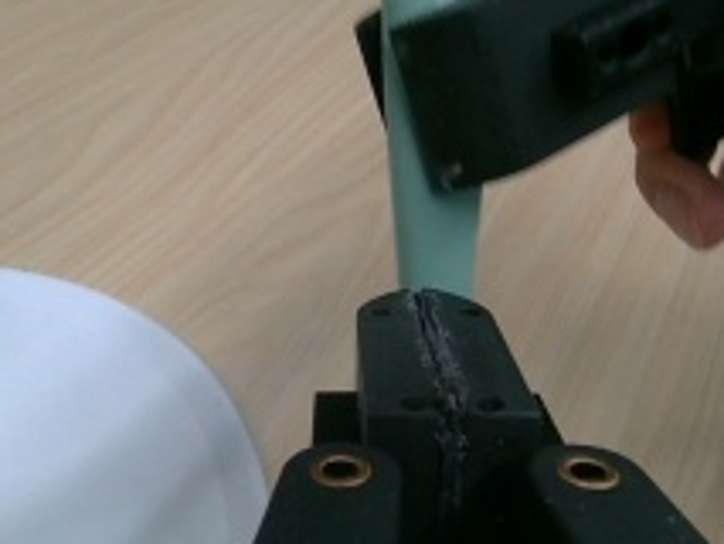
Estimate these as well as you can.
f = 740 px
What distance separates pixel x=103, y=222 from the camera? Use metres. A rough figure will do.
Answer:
Approximately 0.30 metres
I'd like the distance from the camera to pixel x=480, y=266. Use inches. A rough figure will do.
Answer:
Approximately 12 inches
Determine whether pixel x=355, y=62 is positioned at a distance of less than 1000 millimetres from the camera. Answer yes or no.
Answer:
Yes
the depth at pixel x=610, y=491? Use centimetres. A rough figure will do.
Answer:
Approximately 7 centimetres
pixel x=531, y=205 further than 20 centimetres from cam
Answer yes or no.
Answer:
Yes
